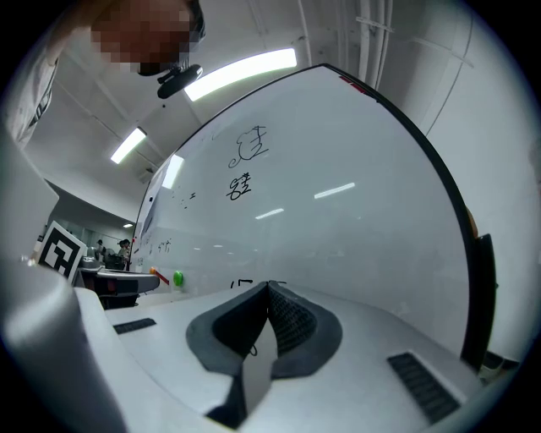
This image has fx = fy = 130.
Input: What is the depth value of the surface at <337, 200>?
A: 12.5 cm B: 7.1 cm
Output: A
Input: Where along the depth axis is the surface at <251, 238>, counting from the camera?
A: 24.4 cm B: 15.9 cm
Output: B
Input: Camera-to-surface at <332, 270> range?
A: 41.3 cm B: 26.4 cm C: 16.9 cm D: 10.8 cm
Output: D
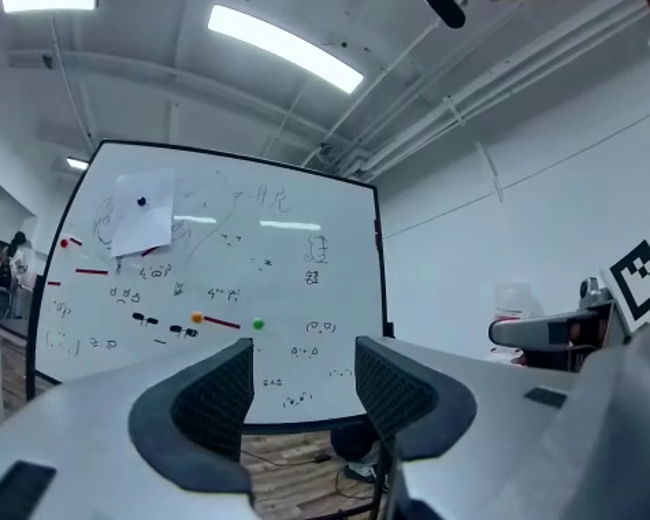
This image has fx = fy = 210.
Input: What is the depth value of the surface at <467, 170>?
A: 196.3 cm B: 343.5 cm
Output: A
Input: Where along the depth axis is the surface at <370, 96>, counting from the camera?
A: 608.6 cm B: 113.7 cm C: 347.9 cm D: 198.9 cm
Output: D
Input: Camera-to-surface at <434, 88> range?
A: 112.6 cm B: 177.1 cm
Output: B
